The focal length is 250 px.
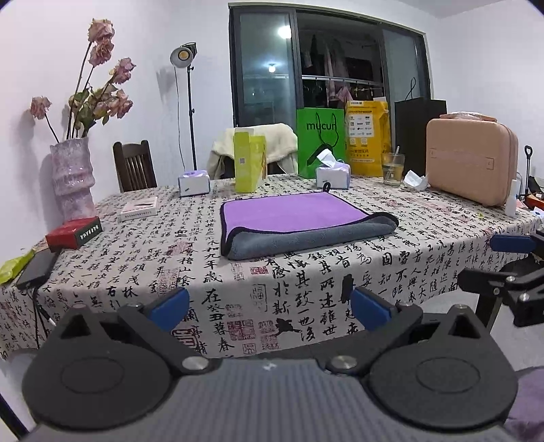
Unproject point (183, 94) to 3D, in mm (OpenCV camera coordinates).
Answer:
(-715, -1091, 1812)

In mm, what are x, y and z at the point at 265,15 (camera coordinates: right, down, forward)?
(-47, -2123, 1904)

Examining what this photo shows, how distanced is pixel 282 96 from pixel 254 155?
1.88m

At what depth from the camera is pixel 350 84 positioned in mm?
3053

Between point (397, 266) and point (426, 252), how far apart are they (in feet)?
0.20

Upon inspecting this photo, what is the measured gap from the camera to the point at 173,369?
5.6cm

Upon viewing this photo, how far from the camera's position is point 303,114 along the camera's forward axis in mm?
886

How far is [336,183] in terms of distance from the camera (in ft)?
2.45

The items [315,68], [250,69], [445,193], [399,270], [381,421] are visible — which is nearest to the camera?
[381,421]

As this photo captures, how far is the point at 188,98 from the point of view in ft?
6.01

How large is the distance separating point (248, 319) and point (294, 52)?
2.56 m

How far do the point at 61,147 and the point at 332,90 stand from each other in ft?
11.44

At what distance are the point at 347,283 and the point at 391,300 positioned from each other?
0.10 m

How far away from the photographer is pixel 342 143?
0.93 m

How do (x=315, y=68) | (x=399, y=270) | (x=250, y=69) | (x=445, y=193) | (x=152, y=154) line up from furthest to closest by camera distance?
(x=315, y=68)
(x=250, y=69)
(x=152, y=154)
(x=445, y=193)
(x=399, y=270)

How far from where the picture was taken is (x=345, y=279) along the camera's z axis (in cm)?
32.7

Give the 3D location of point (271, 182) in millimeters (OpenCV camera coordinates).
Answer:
(4, -162, 922)

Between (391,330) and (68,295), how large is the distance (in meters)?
0.40

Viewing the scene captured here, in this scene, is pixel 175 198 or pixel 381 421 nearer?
pixel 381 421

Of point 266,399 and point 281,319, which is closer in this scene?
point 266,399

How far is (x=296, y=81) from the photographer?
7.193ft

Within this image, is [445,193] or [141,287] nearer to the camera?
[141,287]

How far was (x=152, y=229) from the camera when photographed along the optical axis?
49.4 centimetres
